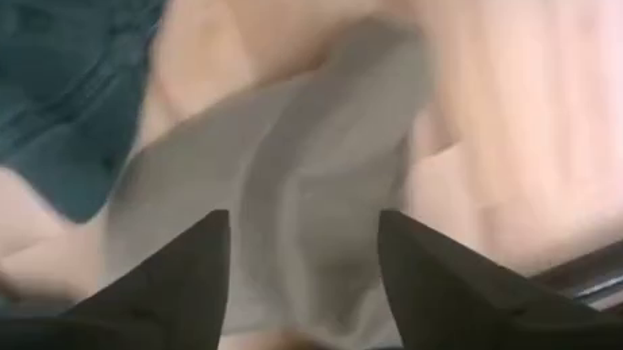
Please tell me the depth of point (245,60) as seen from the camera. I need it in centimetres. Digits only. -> 22.6
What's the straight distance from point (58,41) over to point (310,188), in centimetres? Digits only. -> 14.4
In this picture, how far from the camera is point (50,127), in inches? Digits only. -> 8.2
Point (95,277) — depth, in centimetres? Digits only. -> 25.9
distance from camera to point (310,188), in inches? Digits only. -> 8.9
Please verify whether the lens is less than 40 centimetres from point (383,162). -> Yes
